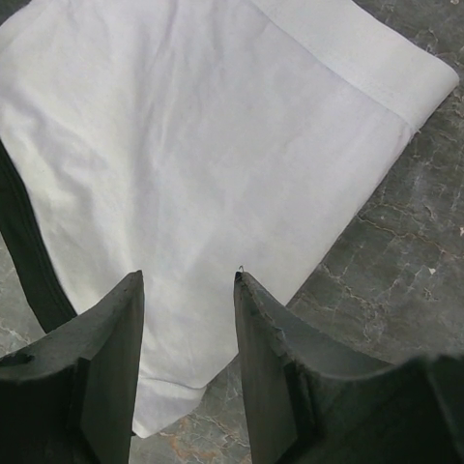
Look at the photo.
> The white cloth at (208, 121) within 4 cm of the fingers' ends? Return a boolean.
false
